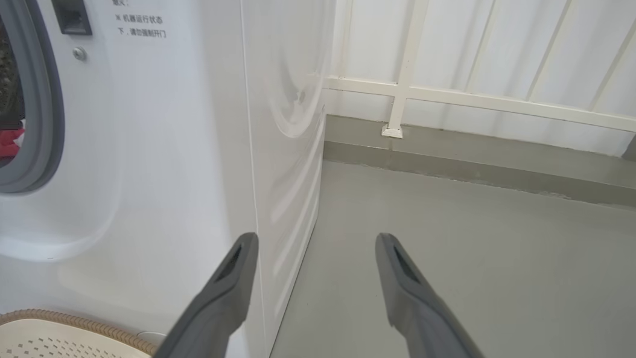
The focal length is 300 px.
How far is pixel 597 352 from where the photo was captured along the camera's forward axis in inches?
20.05

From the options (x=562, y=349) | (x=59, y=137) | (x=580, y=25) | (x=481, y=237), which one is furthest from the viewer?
(x=580, y=25)

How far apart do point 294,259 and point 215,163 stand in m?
0.376

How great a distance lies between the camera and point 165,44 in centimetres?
16.7

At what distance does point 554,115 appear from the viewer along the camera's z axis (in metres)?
1.023

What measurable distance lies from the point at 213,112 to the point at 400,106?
1.007 m

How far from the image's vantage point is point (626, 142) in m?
1.121

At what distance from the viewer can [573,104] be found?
103.2cm

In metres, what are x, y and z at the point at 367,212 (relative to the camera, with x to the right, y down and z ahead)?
(0.139, 0.095, 0.842)

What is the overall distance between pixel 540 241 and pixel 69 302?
1016mm

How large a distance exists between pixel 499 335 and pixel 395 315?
605mm

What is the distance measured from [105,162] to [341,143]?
881mm

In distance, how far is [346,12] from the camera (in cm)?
105.1

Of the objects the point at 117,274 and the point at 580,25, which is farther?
the point at 580,25

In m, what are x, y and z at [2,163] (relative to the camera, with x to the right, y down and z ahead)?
(-0.360, -0.020, 0.316)

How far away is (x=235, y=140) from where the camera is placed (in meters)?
0.219

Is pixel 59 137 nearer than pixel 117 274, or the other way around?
pixel 59 137

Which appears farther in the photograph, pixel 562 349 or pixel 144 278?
pixel 562 349

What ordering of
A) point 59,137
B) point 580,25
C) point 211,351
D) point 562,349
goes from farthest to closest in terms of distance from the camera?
point 580,25 → point 562,349 → point 59,137 → point 211,351

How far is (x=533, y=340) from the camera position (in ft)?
1.721

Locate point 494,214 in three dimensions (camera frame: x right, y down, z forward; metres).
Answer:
(0.519, 0.105, 0.876)

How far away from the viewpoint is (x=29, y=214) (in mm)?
304

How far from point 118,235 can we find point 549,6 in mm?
1241
